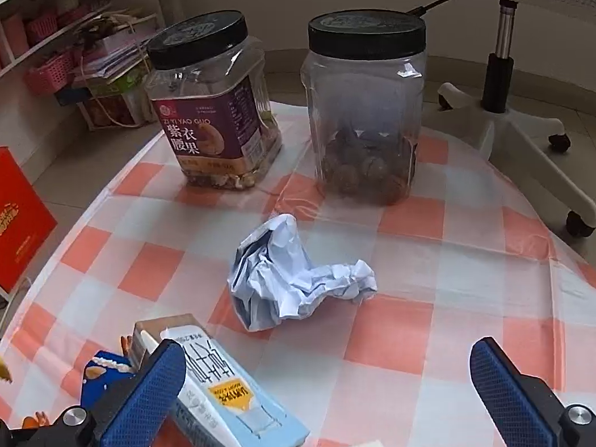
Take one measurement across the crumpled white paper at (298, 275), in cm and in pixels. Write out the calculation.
Actual span ~ 6.7 cm
Endpoints: (280, 214), (311, 314)
Span in pixels = sqrt((311 - 280)**2 + (314 - 214)**2) = 105 px
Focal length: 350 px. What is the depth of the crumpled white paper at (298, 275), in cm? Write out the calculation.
Depth = focal length * actual span / span in pixels = 350 * 6.7 / 105 = 22.3 cm
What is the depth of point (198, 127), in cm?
29.4
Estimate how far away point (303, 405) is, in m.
0.215
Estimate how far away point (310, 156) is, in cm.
36.9
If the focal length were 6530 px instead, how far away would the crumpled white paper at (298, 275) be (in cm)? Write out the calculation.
Depth = focal length * actual span / span in pixels = 6530 * 6.7 / 105 = 416.7 cm
